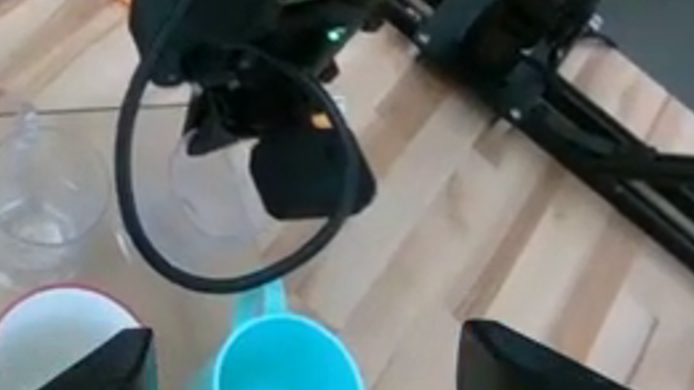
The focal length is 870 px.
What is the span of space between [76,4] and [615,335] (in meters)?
0.530

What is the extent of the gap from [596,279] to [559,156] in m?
0.122

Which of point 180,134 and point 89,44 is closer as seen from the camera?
point 180,134

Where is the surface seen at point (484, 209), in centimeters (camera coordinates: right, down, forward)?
(11.5, 1.3, 77.0)

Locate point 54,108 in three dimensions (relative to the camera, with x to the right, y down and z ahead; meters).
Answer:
(-0.219, -0.065, 0.627)

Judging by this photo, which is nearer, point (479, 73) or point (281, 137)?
point (281, 137)

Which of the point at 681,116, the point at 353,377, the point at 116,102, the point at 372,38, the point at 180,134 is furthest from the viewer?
the point at 681,116

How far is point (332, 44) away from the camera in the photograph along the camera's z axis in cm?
42.1

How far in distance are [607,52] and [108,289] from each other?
628mm

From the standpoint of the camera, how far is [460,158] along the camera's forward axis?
0.790 m

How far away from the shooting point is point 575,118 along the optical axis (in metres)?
0.870

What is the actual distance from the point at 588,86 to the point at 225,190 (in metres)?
0.455

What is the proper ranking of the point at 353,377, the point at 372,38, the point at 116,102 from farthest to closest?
the point at 372,38
the point at 116,102
the point at 353,377

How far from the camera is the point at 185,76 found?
0.392m

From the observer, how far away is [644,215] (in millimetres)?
847

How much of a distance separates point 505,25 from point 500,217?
0.171 meters

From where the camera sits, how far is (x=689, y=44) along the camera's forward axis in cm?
266.8

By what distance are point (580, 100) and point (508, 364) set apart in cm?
81.1

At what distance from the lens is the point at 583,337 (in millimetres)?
751

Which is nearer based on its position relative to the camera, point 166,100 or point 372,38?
point 166,100

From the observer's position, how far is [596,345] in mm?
752

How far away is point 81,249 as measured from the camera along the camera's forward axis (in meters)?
0.536

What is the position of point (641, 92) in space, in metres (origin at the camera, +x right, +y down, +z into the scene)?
(0.299, -0.105, 0.944)
